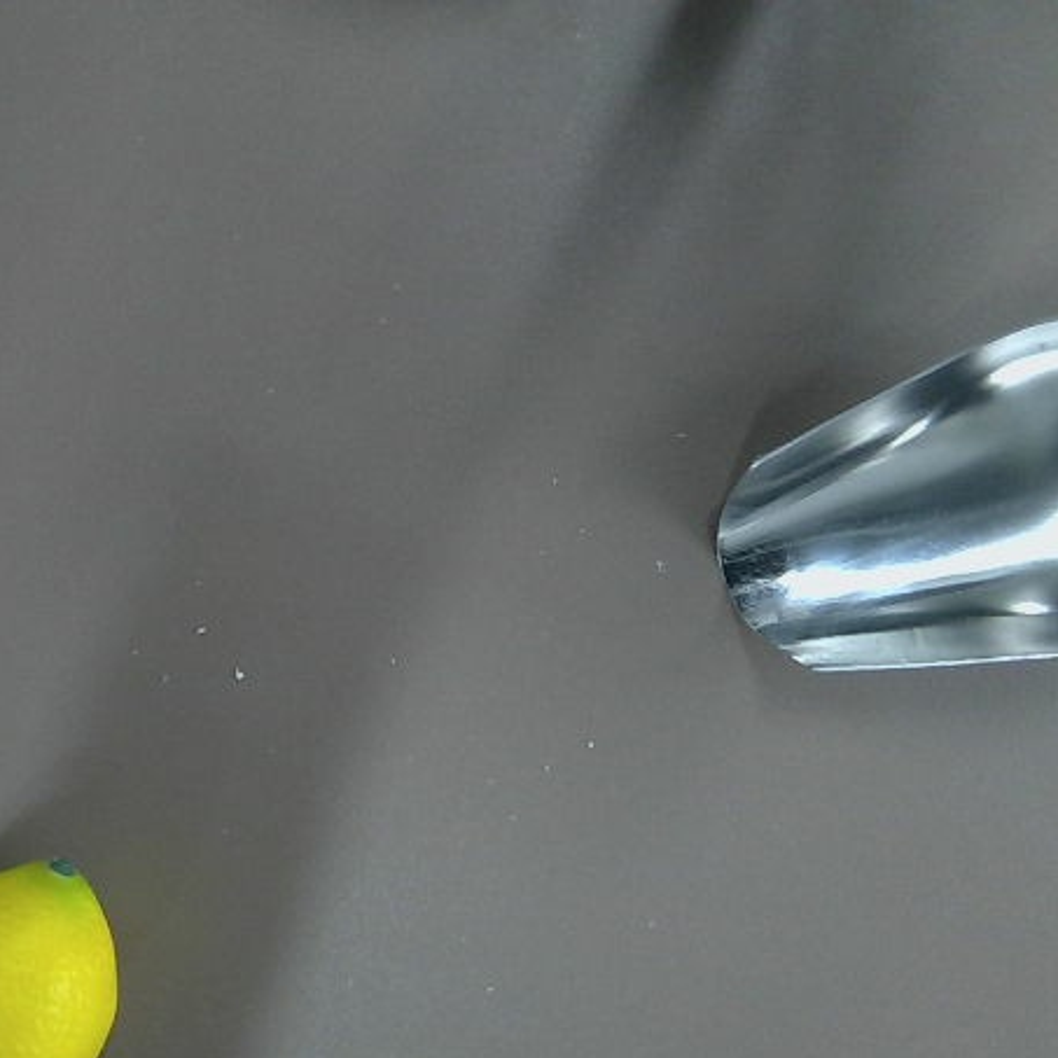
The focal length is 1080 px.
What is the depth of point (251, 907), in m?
0.357
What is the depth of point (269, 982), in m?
0.357
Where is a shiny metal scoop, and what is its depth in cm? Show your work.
Location: (954, 524)
Edges: (923, 374), (939, 663)
Span in the image = √((939 − 923)² + (663 − 374)²) = 289 px
Real span ≈ 9.0 cm
Distance from the camera = focal length × real span / span in the image = 1080 × 9.0 / 289 = 33.6 cm
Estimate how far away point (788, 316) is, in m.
0.351
